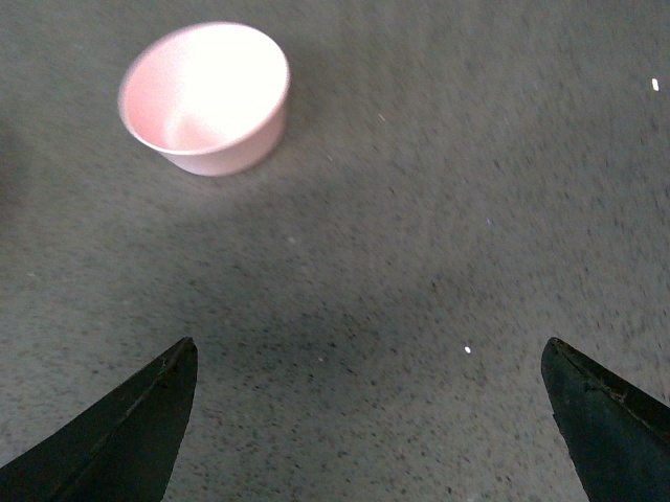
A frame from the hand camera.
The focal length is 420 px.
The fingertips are 15.1 centimetres off the tabletop.
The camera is 25.2 centimetres above the tabletop.
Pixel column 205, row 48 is 3.2 centimetres above the tabletop.
